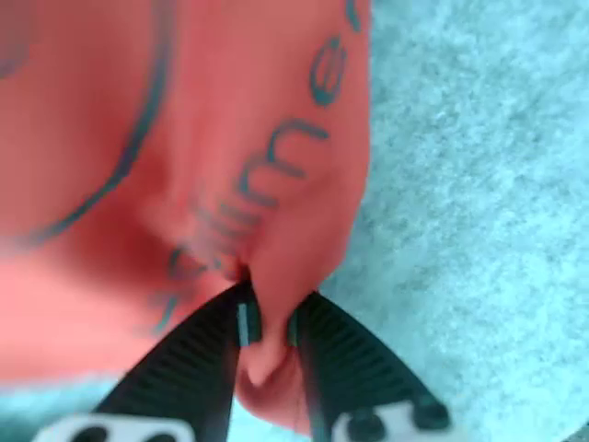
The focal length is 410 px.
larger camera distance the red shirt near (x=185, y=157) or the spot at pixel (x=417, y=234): the spot at pixel (x=417, y=234)
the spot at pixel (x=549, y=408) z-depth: 7.5 inches
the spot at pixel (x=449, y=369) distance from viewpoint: 6.9 inches
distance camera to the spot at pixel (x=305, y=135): 4.2 inches
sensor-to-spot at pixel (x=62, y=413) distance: 6.7 inches
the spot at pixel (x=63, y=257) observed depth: 4.7 inches
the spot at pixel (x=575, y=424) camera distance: 7.7 inches
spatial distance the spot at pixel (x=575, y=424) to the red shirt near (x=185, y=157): 8.5 inches
